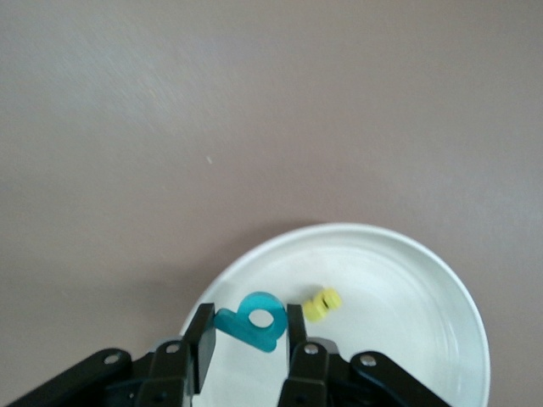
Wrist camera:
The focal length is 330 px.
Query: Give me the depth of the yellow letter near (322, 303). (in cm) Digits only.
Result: 20
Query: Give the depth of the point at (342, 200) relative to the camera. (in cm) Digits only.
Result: 22
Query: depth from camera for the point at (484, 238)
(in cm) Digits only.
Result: 23
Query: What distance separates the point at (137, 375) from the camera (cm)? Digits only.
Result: 11
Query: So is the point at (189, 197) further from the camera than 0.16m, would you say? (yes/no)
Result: yes
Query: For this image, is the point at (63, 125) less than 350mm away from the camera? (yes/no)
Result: yes
